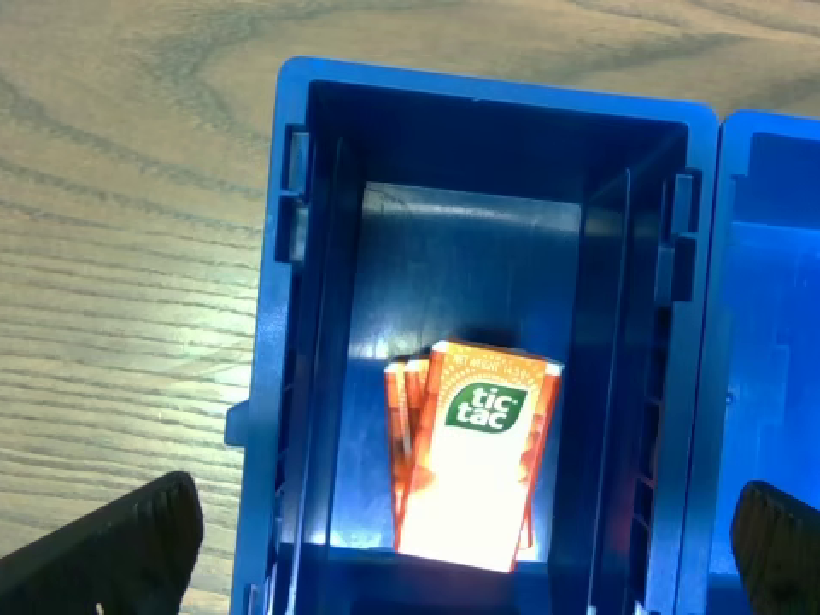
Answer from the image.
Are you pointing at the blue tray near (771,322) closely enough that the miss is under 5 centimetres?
No.

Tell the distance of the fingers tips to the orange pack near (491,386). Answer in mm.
About 57 millimetres.

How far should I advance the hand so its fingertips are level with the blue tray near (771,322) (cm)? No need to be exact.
About 11 centimetres.

